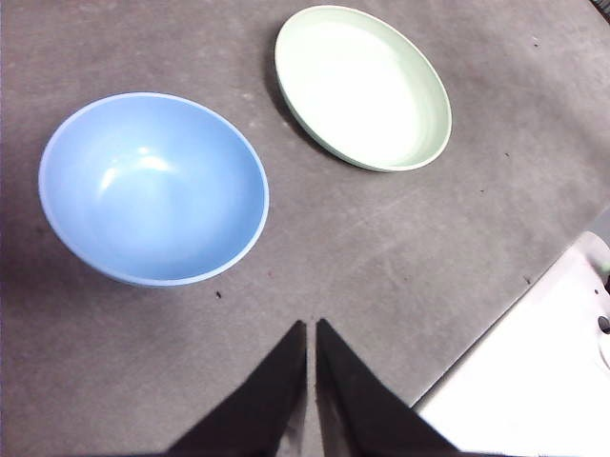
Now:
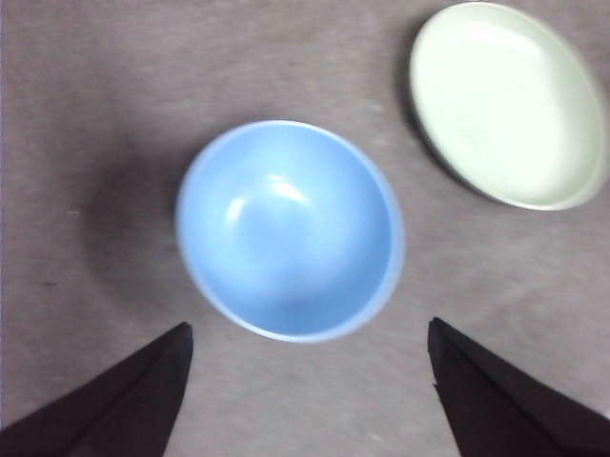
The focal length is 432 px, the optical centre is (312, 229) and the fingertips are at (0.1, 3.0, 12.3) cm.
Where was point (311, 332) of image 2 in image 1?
[186, 277]
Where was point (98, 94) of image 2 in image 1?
out of view
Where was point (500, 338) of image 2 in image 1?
[377, 284]
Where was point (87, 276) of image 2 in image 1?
out of view
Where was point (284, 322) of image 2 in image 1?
[159, 273]
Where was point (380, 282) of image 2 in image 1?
[254, 231]
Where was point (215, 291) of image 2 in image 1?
[86, 252]
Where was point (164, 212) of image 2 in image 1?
[32, 196]
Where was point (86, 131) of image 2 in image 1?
out of view
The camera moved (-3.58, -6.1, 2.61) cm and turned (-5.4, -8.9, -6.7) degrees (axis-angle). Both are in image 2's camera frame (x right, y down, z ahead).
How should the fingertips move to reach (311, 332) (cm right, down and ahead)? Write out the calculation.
Same point in image 1: (186, 277)
Lens distortion: small
Corrected for the turn = (186, 277) rotated by (5.4, 8.9, 6.7) degrees = (254, 225)
Shift in y = 225 - 332 = -107 px
Pixels from centre = 225 - 229 = -4 px
Depth = (focal length * move down - pixels from centre * move ahead) / shift = (432 * (-6.1) - (-4) * 2.61) / (-107) = (-2635.2 - (-10.44)) / (-107) = -2624.76 / (-107) = 24.5 cm
Right of the camera = (x - centre x) * depth / focal length = (311 - 312) * 24.5 / 432 = -0.1 cm
Down from the camera = (y - centre y) * depth / focal length = (332 - 229) * 24.5 / 432 = 5.8 cm
Offset = (right, down, depth) - fingertips = (-0.1, 5.8, 24.5) - (0.1, 3.0, 12.3) = (-0.2, 2.8, 12.2) cm
Between the fingers? no
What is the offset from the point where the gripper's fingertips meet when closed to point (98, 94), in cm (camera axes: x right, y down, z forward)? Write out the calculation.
Same point in image 1: out of view, so can't triangulate
Estimated depth ≈ 30.3 cm
Right of the camera = (x - centre x) * depth / focal length = (98 - 312) * 30.3 / 432 = -15.0 cm
Down from the camera = (y - centre y) * depth / focal length = (94 - 229) * 30.3 / 432 = -9.5 cm
Offset = (right, down, depth) - fingertips = (-15.0, -9.5, 30.3) - (0.1, 3.0, 12.3) = (-15.1, -12.5, 18.0) cm
Between the fingers? no
